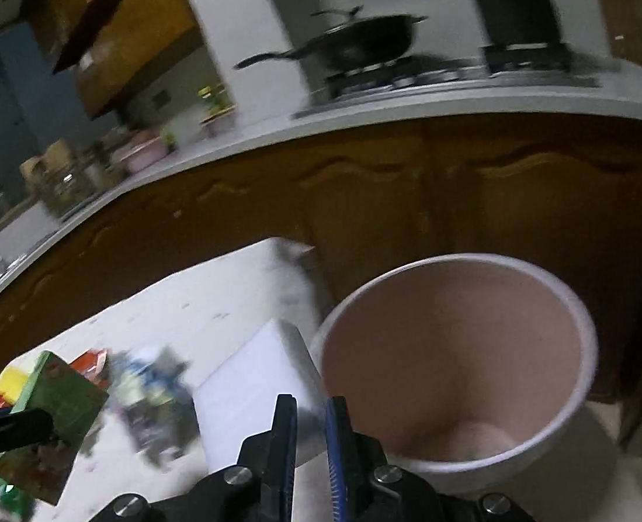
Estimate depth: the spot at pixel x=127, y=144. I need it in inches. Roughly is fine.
The spot at pixel x=127, y=144 sits about 72 in away.
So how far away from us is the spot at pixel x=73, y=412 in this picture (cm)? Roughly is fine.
About 15 cm from the camera.
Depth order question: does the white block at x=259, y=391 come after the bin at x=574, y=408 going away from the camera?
no
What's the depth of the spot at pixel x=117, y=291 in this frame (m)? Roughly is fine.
Approximately 1.40 m.
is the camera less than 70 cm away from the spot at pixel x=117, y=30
no
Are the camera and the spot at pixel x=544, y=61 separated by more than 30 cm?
yes
